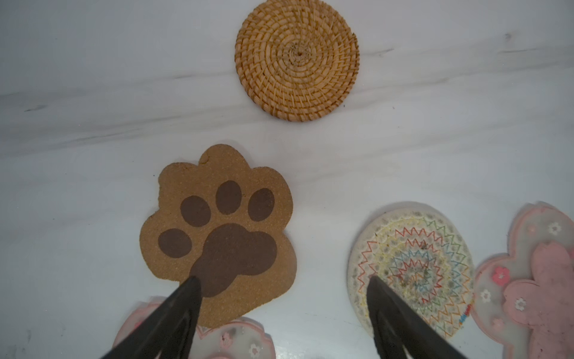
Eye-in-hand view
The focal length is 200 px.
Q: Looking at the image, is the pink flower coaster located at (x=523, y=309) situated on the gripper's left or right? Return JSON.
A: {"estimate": "right"}
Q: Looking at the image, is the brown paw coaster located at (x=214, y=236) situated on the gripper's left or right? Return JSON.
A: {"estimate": "left"}
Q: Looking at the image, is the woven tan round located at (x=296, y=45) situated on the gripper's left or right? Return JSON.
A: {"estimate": "right"}
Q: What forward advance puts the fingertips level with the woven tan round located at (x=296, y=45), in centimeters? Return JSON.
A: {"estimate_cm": 14.1}
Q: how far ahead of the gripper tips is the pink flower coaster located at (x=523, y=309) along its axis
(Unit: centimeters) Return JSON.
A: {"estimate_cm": 3.9}
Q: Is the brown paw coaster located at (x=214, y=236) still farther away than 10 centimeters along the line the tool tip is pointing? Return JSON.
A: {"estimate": false}
